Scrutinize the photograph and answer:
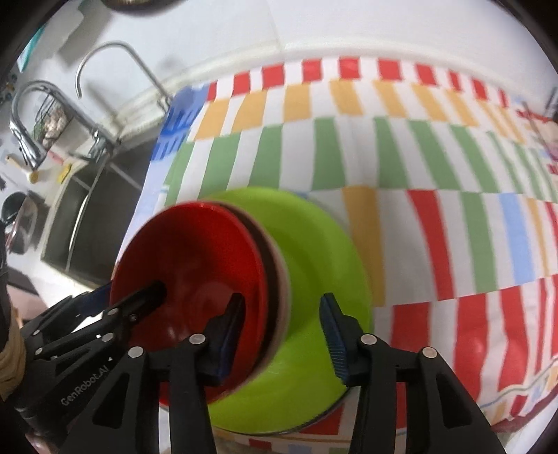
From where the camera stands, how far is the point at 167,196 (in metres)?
0.25

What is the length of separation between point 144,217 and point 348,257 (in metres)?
0.28

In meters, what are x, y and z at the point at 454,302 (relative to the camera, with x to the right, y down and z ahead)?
(0.152, 0.055, 0.138)

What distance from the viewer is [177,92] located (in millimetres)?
322

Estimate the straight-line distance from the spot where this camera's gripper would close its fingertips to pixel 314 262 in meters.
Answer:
0.05

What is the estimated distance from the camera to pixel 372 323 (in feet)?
0.50

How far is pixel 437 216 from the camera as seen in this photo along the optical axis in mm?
168

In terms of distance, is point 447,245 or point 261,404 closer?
point 261,404

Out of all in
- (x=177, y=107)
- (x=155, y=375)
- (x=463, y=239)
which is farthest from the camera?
(x=177, y=107)

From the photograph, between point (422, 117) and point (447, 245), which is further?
point (422, 117)

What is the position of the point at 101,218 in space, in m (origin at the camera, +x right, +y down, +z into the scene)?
(-0.495, -0.060, 0.432)

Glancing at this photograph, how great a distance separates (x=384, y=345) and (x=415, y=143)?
0.23 meters

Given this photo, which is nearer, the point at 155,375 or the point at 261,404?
the point at 155,375

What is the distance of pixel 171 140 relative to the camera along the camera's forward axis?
316 mm

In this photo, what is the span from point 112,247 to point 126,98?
0.42 meters

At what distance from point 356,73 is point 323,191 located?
0.25m

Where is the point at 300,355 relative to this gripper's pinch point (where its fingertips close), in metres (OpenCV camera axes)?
(0.012, 0.050, 0.017)

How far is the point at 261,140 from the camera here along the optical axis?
9.83 inches

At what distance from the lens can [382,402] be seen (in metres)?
0.04

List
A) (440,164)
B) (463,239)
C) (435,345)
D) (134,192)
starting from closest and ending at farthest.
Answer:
(435,345) → (463,239) → (440,164) → (134,192)

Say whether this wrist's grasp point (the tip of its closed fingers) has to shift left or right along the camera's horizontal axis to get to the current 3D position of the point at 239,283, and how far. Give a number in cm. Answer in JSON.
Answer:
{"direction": "left", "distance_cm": 3.1}

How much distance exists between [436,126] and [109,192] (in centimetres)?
73.4

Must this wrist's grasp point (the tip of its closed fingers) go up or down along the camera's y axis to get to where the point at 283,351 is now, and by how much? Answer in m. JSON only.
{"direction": "down", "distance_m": 0.050}

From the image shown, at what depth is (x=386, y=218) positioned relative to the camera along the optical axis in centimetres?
17.9

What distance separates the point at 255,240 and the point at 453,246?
182mm

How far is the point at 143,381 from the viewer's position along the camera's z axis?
0.163 feet

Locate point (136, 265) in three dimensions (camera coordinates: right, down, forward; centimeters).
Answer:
(-10.9, 1.9, 13.3)
